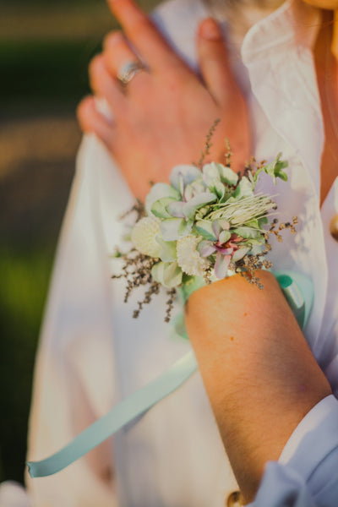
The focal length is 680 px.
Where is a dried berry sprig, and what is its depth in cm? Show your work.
Location: (208, 143)
Endpoints: (198, 166), (217, 118)
Size in pixels = √((217 - 198)² + (166 - 118)²) = 52 px
Actual size ≈ 3.1 cm
Depth = focal length × actual size / size in pixels = 680 × 3.1 / 52 = 40.5 cm
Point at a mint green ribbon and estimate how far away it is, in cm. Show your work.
Location: (161, 385)
Endpoints: (32, 477), (308, 279)
Size in pixels = √((308 - 32)² + (477 - 279)²) = 340 px
Actual size ≈ 21.6 cm
Depth = focal length × actual size / size in pixels = 680 × 21.6 / 340 = 43.2 cm
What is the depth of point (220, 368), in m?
0.386
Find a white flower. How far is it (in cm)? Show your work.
Location: (147, 236)
Endpoints: (146, 216), (147, 254)
Size in pixels = √((147 - 146)² + (254 - 216)²) = 38 px
Actual size ≈ 2.3 cm
Depth = focal length × actual size / size in pixels = 680 × 2.3 / 38 = 41.2 cm
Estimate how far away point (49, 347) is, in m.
0.534
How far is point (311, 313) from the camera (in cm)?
40.9
